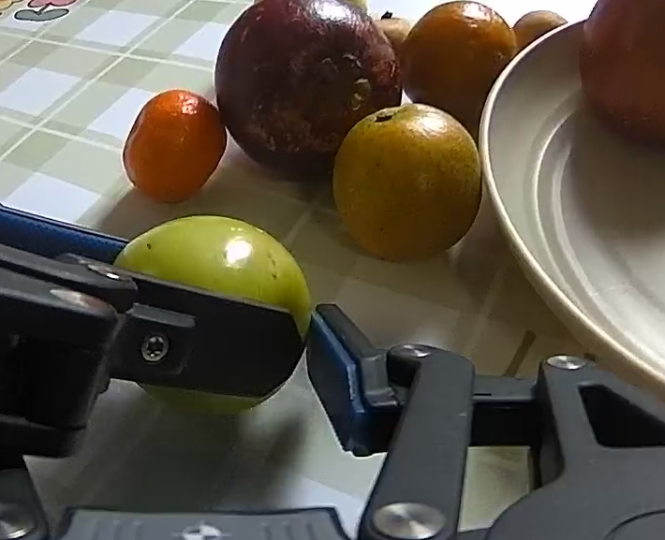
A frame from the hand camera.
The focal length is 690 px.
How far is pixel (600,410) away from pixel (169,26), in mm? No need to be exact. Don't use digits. Two hundred ninety-five millimetres
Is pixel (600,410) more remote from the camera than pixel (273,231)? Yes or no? No
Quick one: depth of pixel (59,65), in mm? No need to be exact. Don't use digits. Three hundred seven millimetres
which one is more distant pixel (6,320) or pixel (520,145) Pixel (520,145)
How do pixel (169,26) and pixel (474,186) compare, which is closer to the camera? Pixel (474,186)
